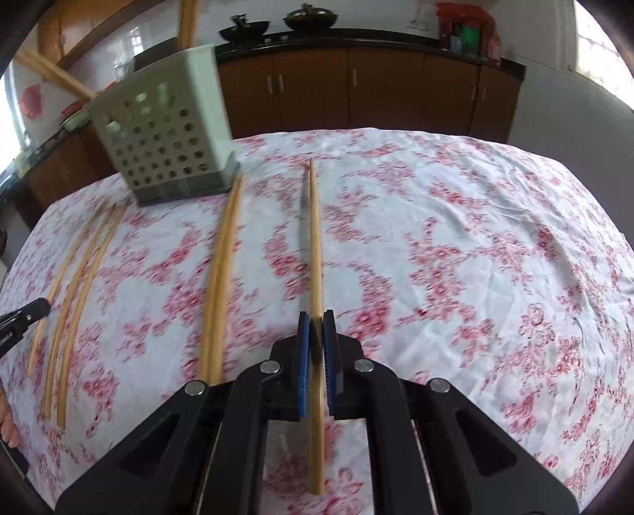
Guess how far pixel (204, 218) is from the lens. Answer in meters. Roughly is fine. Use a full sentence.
In this image, the depth of pixel (204, 218) is roughly 0.20 meters.
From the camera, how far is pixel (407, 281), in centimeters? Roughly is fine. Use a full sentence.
The depth of pixel (407, 281) is 15 centimeters.
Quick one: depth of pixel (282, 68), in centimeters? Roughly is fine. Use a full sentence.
From the lens, pixel (282, 68) is about 97 centimeters away.
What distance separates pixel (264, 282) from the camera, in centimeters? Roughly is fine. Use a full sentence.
Seen from the camera, pixel (264, 282) lies at a depth of 15 centimeters.
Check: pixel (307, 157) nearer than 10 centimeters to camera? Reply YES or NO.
NO.
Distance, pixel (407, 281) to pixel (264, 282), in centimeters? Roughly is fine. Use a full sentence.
In the real scene, pixel (407, 281) and pixel (264, 282) are separated by 9 centimeters, point to point.
